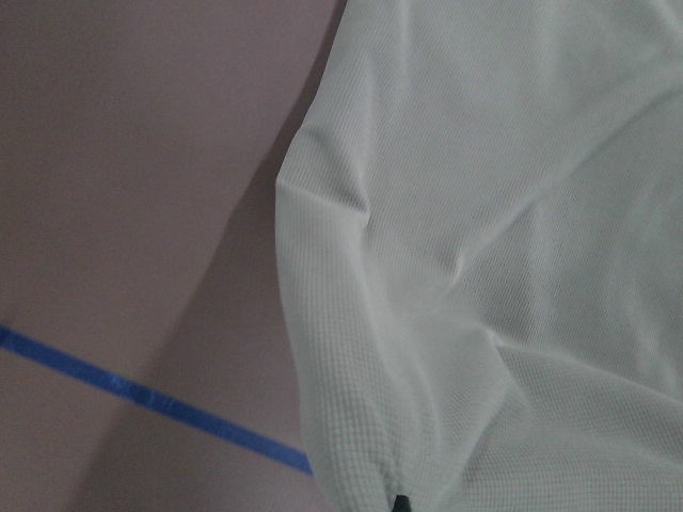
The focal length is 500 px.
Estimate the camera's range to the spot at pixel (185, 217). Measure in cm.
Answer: 27.7 cm or so.
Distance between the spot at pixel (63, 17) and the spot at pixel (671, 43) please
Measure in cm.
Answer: roughly 38.3 cm
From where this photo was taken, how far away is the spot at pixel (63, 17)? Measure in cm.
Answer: Around 26.8 cm.
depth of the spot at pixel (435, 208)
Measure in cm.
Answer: Around 27.6 cm.
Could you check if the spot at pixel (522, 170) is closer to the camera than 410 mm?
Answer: yes
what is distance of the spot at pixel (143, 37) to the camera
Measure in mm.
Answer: Maybe 276 mm.
